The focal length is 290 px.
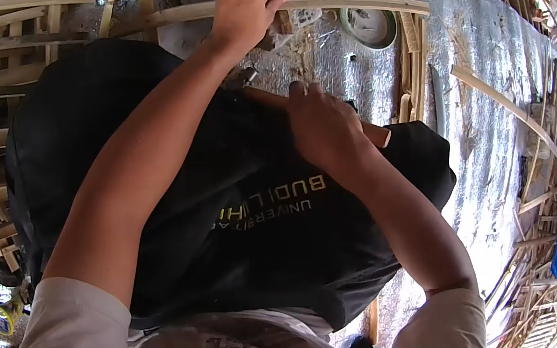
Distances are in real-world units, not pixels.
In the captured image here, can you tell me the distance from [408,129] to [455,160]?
0.341 meters

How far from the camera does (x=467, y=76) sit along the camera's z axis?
1.587ft

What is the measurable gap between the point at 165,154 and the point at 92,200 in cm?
8.9

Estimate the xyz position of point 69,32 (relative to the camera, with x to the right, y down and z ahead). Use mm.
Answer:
(-364, -251, 360)

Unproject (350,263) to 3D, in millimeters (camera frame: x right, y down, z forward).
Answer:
(104, 126, 388)

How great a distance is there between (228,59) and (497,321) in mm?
1490

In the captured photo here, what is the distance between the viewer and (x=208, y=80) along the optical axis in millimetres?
306

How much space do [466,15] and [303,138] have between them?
27.84 inches

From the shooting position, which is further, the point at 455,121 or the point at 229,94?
the point at 455,121

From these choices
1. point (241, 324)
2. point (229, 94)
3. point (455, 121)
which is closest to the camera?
point (241, 324)

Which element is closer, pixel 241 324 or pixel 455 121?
pixel 241 324

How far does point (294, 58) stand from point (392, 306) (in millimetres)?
647

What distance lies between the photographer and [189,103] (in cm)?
28.8

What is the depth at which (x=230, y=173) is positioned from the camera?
0.369 m

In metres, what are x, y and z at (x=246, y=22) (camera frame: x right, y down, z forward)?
(-0.037, -0.184, 0.313)

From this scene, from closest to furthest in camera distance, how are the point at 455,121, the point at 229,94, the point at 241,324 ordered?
the point at 241,324 → the point at 229,94 → the point at 455,121

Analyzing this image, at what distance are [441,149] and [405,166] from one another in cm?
8.2

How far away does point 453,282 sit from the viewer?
28.3 centimetres

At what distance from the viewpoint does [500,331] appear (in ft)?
3.169

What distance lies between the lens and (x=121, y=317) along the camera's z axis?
0.608ft

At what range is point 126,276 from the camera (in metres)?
0.217

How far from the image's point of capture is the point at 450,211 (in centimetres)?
68.5

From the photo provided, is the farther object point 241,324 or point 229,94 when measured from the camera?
point 229,94
